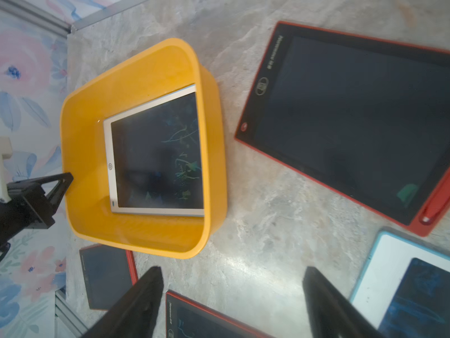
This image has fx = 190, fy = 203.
Prompt: The white tablet at (152, 135): still ahead of the fingertips after they advance 16 inches in the direction they face?
1) Yes 2) No
Response: 2

Prompt: How far across, left or right, is the white tablet at (152, 135) from the jaws?
1) left 5.9 inches 2) right 5.9 inches
Response: 1

